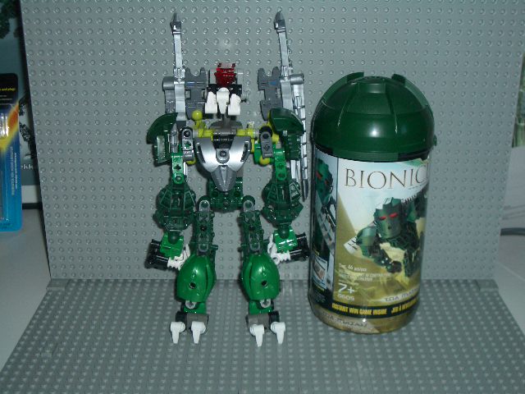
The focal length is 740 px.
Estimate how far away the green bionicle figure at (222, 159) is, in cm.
53.8
